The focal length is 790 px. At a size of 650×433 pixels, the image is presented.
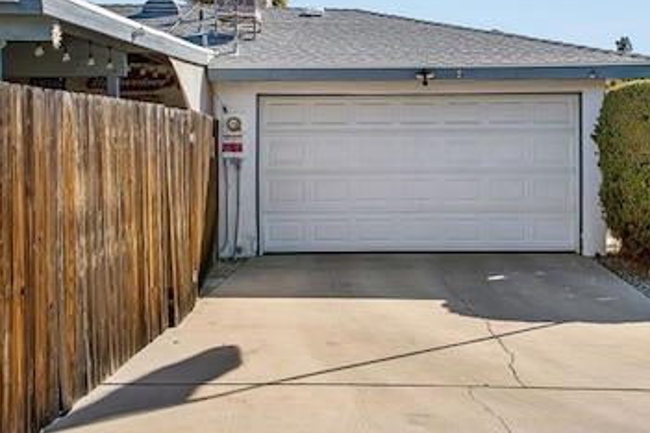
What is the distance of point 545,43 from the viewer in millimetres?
11029

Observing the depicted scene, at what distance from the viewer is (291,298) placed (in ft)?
26.9

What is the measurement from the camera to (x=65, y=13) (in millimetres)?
6744

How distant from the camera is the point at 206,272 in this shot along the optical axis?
30.2 ft

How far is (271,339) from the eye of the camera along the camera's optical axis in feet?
21.7

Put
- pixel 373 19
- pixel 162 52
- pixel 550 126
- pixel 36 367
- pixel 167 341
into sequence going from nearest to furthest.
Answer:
pixel 36 367 → pixel 167 341 → pixel 162 52 → pixel 550 126 → pixel 373 19

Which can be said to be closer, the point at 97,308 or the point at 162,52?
the point at 97,308

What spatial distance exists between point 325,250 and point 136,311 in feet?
16.3

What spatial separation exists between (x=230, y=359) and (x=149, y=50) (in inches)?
164

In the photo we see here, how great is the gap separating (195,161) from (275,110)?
114 inches

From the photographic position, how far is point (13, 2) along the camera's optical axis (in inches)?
252

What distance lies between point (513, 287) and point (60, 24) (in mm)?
5292

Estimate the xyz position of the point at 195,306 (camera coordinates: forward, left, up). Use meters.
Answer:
(7.86, 1.25, -0.86)

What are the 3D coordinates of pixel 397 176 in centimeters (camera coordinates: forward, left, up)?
(1072, -99, 55)

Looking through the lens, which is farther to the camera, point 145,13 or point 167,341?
point 145,13

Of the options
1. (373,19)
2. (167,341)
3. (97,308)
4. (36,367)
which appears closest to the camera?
(36,367)

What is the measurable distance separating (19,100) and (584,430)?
3.58 m

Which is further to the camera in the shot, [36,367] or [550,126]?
[550,126]

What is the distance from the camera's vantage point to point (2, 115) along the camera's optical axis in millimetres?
4017

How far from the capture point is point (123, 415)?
16.0 ft

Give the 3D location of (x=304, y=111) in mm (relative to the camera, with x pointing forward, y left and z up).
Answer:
(10780, 277, 1444)

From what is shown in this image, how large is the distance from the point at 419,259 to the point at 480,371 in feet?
15.3

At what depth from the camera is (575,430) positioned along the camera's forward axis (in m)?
4.50
